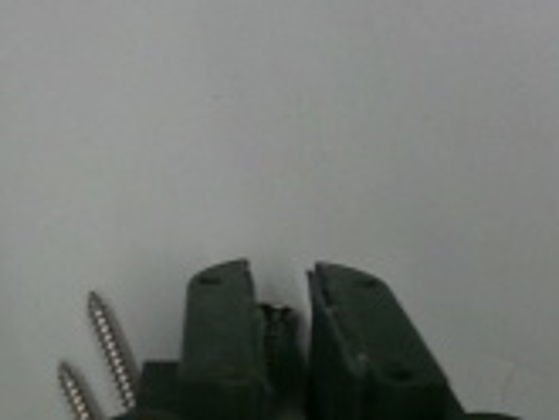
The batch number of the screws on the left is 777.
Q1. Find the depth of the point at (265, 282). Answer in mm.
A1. Approx. 116 mm

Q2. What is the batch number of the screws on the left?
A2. 777

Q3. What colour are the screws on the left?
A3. Silver grey

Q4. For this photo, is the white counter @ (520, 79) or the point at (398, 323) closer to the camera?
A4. The point at (398, 323)

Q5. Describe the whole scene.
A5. A dark two-jawed gripper reaches in from the bottom of the photo over a plain, pale grey surface. Two metal screws with pointed tips lie at the lower left, partly cut off by the edge of the view. The rest of the surface is mostly empty.

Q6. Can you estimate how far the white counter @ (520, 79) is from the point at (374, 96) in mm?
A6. Approx. 24 mm

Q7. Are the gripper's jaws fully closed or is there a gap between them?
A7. There is a gap between the gripper's jaws.

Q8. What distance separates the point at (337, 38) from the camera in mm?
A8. Approx. 127 mm

